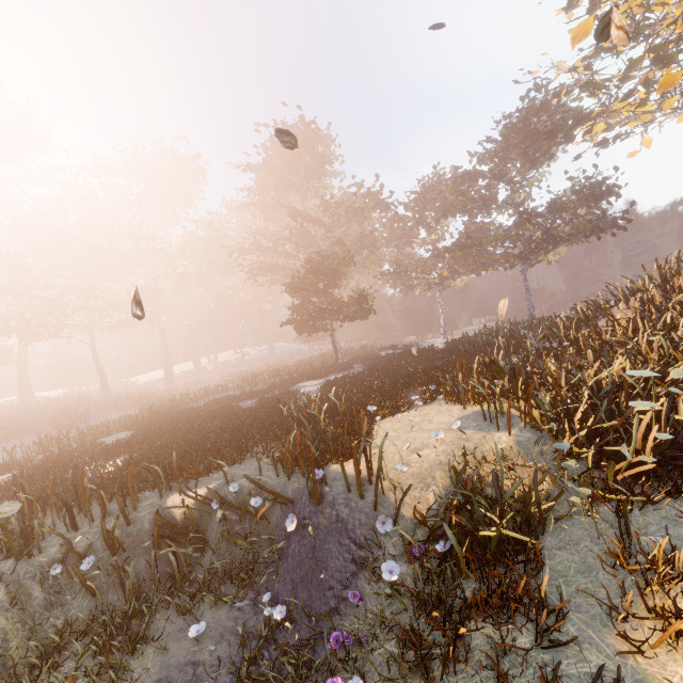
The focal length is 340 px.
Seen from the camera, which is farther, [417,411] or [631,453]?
[417,411]

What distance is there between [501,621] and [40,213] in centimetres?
5678

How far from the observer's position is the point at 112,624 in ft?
18.2

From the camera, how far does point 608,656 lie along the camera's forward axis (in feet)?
10.4

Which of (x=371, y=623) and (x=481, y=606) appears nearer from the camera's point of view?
(x=481, y=606)

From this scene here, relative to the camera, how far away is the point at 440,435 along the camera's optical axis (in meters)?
6.84

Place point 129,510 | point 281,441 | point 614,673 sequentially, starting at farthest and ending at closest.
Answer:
point 281,441 → point 129,510 → point 614,673

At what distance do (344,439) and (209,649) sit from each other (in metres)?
4.51

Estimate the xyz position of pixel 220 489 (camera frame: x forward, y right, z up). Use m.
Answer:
(7.55, -2.68, -3.27)

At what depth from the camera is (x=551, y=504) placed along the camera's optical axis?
15.8 ft

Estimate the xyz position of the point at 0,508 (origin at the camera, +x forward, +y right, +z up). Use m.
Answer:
(4.57, -4.57, -2.24)

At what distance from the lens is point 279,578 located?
5.55 metres

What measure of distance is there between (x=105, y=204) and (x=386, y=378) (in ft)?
168

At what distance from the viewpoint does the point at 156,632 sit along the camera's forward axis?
525 cm

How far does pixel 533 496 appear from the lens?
200 inches

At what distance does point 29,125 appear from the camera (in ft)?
141

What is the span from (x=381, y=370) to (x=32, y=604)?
15247 mm

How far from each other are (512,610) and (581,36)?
37.8 ft

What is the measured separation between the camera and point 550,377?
8.98m

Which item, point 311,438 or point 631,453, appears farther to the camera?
point 311,438

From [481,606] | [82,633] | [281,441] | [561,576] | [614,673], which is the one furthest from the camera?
[281,441]

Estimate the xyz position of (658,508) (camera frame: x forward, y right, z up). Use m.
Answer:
(4.86, 4.52, -2.38)

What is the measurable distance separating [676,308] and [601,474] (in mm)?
7172
